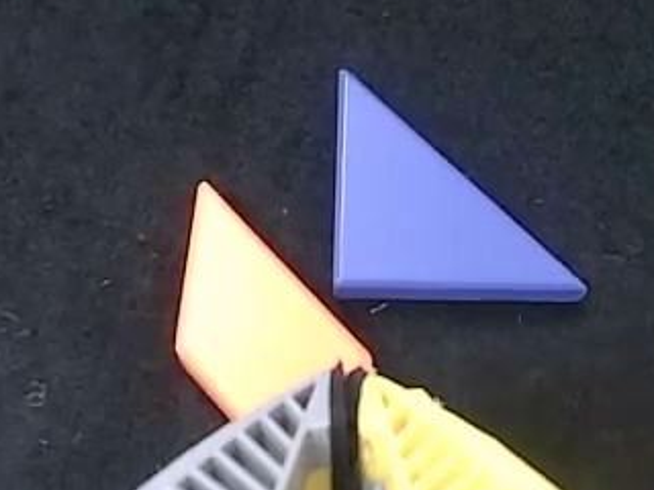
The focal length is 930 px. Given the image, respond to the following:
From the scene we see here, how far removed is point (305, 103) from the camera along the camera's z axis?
203 mm

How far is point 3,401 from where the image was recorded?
0.177 m

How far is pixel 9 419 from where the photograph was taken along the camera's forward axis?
0.577ft

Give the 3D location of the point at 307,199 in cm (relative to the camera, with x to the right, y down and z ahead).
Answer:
(-0.4, -1.0, 19.4)

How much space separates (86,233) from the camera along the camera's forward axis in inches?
7.52

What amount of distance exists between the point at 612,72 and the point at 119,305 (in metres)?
0.117

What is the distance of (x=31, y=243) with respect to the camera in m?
0.190

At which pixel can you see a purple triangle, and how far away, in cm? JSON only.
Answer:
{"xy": [411, 211], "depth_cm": 18.6}

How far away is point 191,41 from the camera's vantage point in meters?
0.209

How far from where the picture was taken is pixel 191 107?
0.203 meters

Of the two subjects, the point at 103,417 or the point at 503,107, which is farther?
the point at 503,107

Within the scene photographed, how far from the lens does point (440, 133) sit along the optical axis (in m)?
0.199

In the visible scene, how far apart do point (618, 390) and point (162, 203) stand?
0.324ft

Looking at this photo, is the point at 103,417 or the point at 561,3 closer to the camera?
the point at 103,417

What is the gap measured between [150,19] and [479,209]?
0.283 feet

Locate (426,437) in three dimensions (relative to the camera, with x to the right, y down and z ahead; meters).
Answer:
(0.013, 0.025, 0.121)

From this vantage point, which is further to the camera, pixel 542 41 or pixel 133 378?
pixel 542 41
